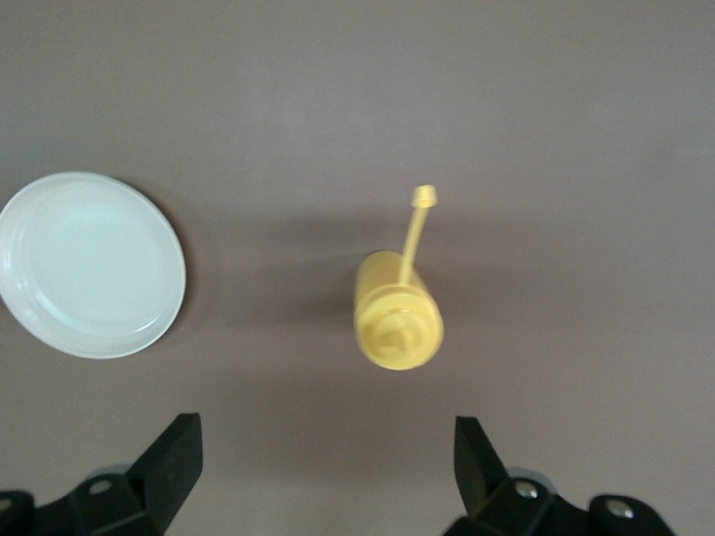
- the yellow squeeze bottle lateral position vs fingertips: 0.039 m to the right
- camera-to-yellow squeeze bottle distance: 0.309 m
